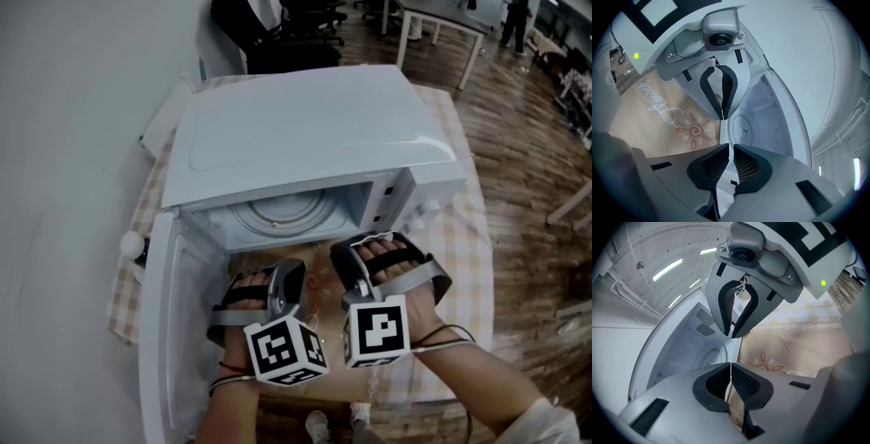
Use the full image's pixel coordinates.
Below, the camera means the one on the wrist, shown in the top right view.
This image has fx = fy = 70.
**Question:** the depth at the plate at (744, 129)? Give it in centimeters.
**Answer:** Close to 30.7 cm.

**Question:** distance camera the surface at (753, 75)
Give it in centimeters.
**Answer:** It's 20.1 cm away.

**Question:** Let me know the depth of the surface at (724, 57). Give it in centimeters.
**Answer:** Maybe 7.3 cm.

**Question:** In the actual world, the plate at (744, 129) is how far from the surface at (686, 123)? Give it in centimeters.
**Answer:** It's about 24.5 cm.

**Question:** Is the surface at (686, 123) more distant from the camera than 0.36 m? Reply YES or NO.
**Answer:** NO

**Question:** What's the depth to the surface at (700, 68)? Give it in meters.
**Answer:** Around 0.074 m.

